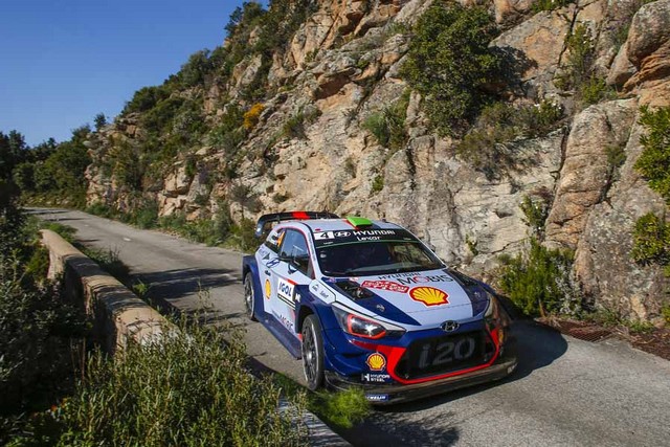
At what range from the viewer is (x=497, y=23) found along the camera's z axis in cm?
1359

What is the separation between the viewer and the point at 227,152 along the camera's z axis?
2372 cm

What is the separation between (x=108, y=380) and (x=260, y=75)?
87.8ft

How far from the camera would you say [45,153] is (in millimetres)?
66812

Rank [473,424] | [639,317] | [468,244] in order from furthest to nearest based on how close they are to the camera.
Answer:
[468,244] > [639,317] > [473,424]

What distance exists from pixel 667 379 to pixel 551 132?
6541 mm

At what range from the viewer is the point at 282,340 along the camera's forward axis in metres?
5.92

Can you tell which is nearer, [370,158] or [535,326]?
[535,326]

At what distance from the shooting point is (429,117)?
12.3m

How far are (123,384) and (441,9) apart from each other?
40.7ft

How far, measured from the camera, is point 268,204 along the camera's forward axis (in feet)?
63.9

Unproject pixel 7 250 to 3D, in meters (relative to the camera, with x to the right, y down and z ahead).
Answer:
(-5.53, 0.46, 8.27)

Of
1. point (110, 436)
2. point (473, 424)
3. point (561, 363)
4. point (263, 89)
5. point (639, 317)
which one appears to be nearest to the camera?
point (110, 436)

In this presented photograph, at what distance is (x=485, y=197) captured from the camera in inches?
414

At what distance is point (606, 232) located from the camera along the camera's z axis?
7199 mm

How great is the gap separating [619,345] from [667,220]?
1943 millimetres

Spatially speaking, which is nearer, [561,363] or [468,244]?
[561,363]

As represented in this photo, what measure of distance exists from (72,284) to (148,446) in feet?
24.1

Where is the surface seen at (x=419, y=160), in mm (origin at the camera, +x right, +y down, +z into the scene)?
(2103, -1567, 12211)

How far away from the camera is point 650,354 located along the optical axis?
5.62m

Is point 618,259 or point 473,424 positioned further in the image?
point 618,259

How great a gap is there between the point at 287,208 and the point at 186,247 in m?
4.01

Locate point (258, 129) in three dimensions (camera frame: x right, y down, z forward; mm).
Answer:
(-3629, -4444, 23078)
